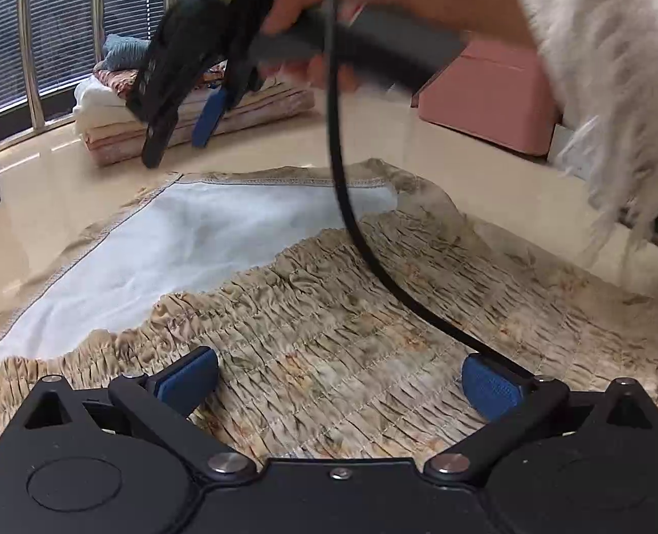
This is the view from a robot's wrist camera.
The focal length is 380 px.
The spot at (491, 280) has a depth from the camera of 19.4 cm.
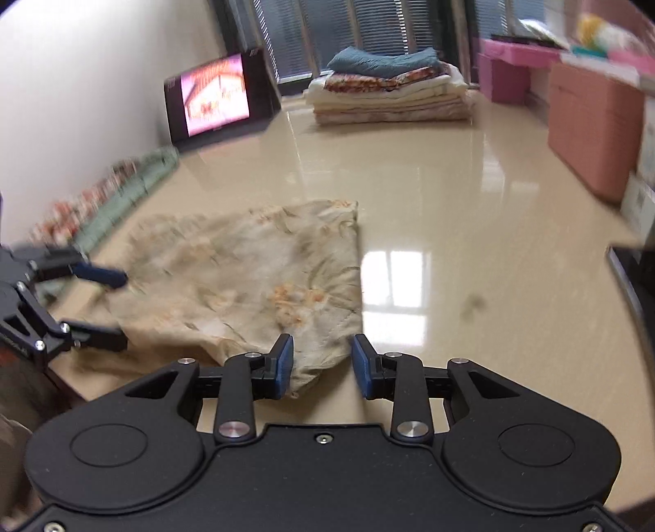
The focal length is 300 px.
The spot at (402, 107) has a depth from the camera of 42.8 cm.
